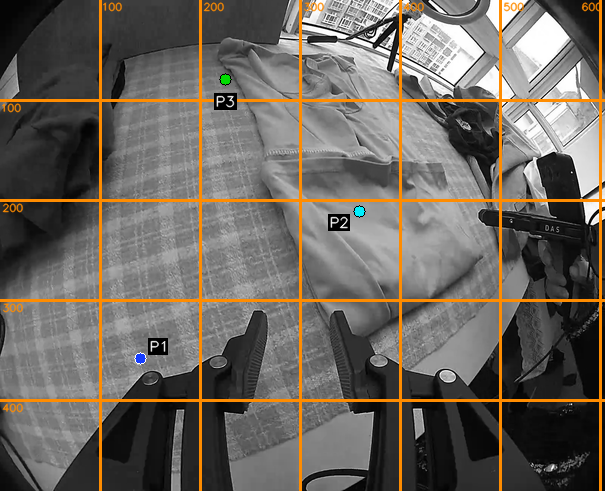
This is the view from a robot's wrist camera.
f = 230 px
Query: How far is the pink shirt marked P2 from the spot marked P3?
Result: Roughly 9.1 in.
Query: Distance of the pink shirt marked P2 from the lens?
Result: Roughly 7.6 in.
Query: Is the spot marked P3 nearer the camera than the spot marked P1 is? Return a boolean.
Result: False
